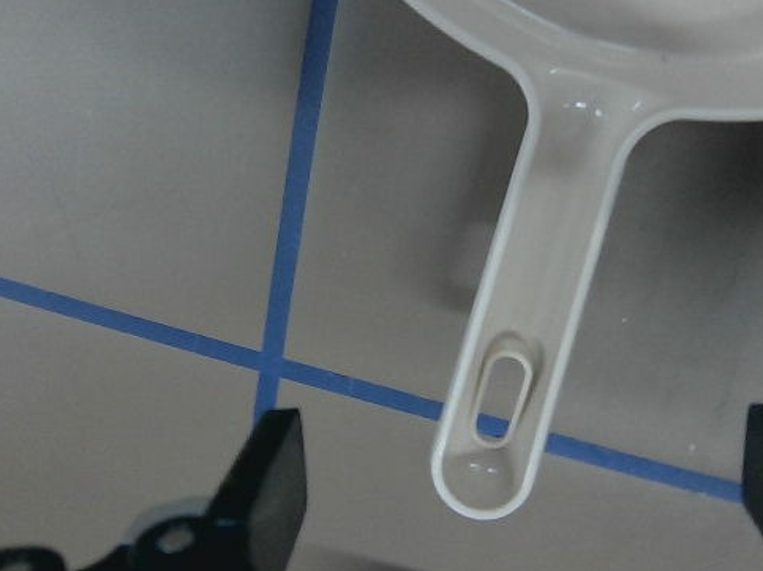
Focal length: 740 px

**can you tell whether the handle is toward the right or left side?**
right

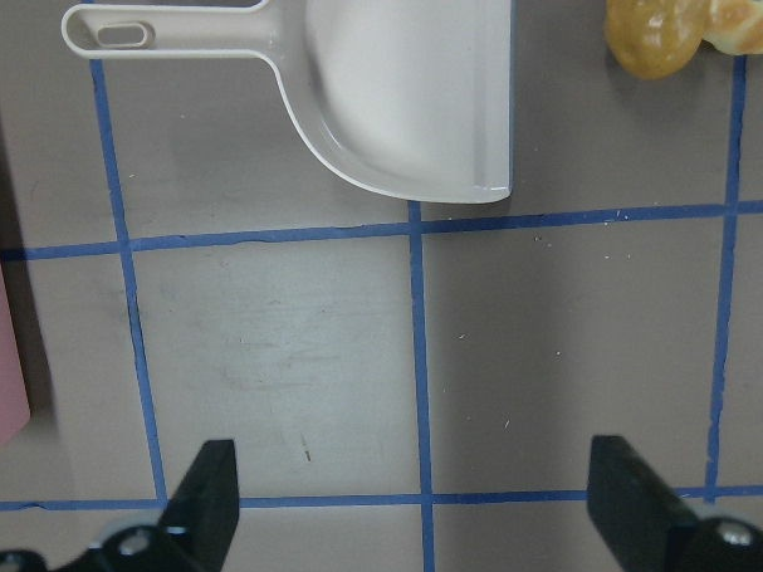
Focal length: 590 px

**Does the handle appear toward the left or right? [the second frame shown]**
left

